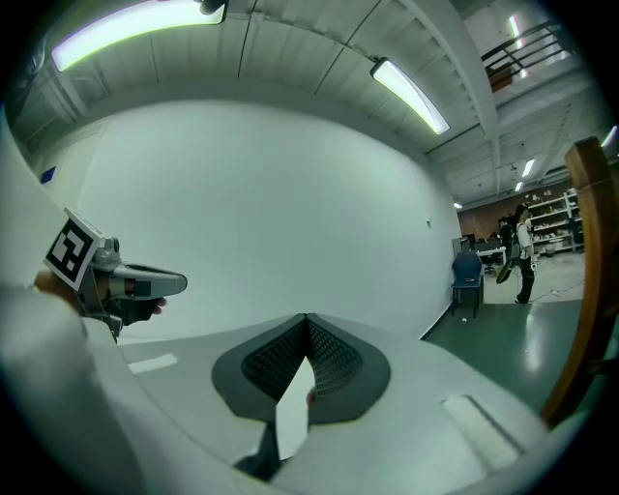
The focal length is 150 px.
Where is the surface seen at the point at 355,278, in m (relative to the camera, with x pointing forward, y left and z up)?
(0.848, -0.280, -0.202)

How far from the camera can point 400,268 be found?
104.6cm

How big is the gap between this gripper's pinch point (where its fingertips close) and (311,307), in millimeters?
658

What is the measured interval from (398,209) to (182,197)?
1.512 m

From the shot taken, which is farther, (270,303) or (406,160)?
(406,160)

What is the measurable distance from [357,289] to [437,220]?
162.7 centimetres

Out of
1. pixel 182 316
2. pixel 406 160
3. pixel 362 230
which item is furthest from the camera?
pixel 406 160

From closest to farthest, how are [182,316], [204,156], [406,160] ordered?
[182,316], [204,156], [406,160]

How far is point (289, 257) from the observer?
70.6cm

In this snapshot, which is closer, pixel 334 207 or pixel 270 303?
pixel 270 303

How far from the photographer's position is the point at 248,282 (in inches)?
23.97

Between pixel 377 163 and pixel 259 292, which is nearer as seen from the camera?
pixel 259 292

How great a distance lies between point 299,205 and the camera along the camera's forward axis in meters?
0.774

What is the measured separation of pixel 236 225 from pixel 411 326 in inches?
59.86

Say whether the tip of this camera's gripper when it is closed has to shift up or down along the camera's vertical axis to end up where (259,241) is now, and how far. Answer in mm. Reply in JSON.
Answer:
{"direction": "up", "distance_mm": 72}

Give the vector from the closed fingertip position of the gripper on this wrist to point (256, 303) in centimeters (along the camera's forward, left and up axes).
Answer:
(50.2, 22.5, -20.4)

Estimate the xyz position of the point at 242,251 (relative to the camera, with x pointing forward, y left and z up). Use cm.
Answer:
(62.1, 29.7, -2.9)

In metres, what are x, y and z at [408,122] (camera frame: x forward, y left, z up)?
(1.288, -1.241, 1.534)

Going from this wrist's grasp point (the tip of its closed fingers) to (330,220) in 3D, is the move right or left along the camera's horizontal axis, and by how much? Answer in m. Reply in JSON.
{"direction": "right", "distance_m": 0.131}

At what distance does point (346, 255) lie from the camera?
0.846 metres

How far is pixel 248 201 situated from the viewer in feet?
2.190

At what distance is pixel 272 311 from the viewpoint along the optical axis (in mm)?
630

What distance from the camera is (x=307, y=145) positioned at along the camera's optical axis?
866 millimetres

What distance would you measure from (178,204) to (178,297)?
41.3cm

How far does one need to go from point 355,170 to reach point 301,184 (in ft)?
1.605

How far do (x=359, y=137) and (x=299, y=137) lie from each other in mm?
634

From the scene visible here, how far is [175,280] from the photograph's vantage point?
0.497ft
